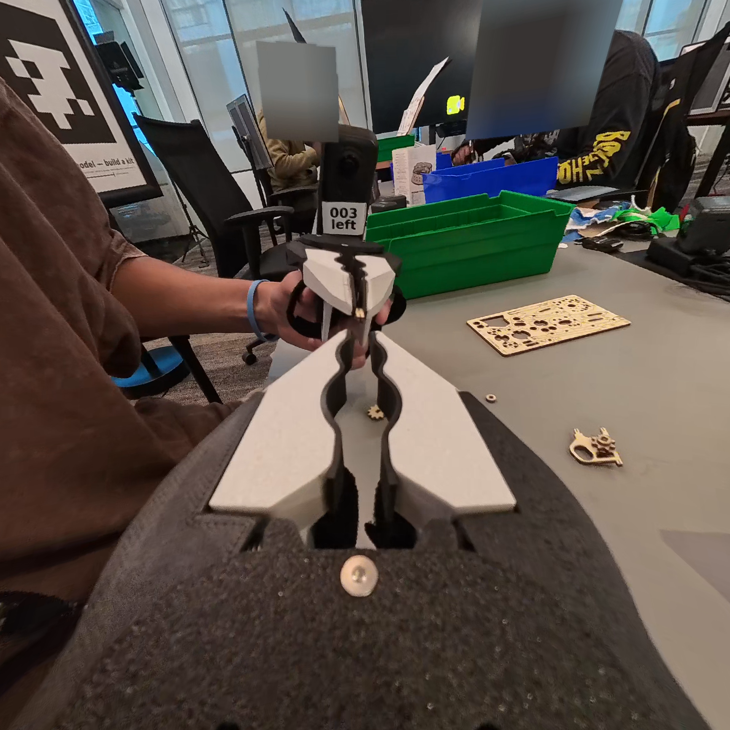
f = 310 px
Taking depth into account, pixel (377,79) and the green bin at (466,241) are 3.64 m apart.
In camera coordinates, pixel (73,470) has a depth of 0.20 m.
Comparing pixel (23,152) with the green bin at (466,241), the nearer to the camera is pixel (23,152).
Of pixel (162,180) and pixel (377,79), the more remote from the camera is pixel (162,180).
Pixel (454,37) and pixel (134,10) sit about 3.48 m from each other.
